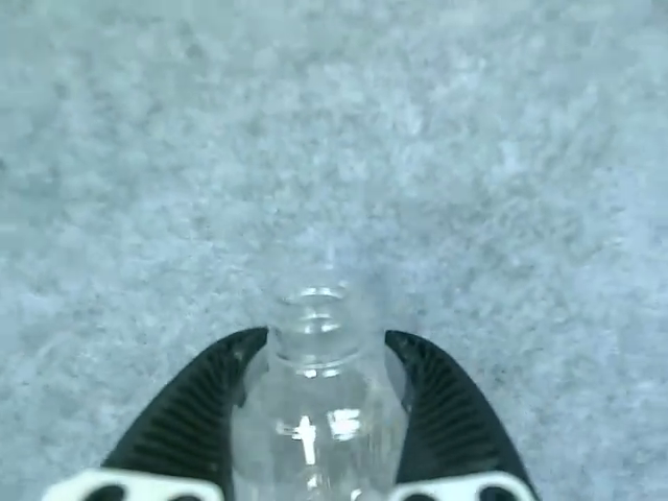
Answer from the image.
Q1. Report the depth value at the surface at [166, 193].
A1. 11.7 cm, roughly.

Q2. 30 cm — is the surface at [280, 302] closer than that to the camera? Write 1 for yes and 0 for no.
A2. 1

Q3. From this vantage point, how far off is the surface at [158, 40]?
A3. Its depth is about 10.4 cm.

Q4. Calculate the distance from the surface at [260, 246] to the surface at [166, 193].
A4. They're about 2.6 cm apart.

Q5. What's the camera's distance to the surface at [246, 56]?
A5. About 10.5 cm.

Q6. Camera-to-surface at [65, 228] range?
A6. It's about 12.1 cm away.

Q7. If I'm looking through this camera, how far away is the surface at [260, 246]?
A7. Approximately 12.2 cm.

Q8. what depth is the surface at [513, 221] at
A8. Roughly 11.8 cm.

